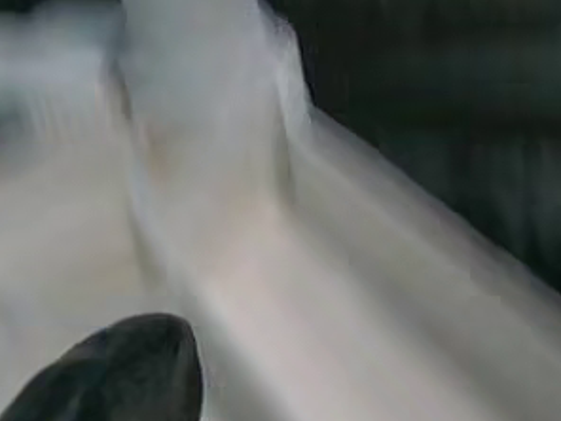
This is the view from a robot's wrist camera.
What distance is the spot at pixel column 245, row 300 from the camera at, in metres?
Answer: Approximately 0.209 metres.
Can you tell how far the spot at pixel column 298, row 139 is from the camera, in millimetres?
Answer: Approximately 233 millimetres.
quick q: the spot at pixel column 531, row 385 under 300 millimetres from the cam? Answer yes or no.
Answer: Yes.
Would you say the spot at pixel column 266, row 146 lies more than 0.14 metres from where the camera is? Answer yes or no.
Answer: Yes.
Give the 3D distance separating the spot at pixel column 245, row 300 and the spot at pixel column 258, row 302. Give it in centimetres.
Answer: Approximately 0.4 centimetres.
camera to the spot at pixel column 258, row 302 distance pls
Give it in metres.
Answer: Approximately 0.208 metres.
